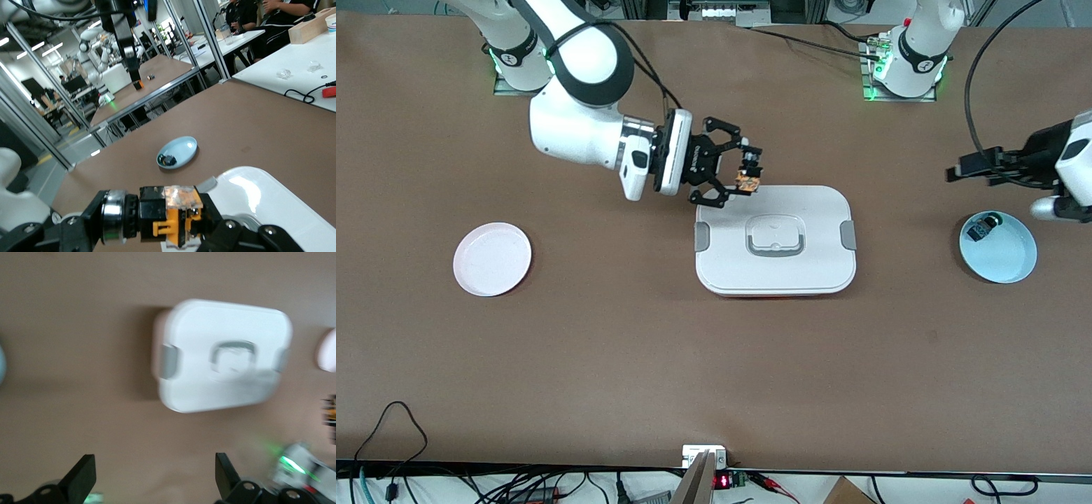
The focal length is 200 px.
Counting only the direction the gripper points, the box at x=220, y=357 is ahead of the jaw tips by 29 cm.
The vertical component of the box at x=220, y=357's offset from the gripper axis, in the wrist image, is 9 cm up.
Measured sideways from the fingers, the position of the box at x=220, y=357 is 12 cm right.
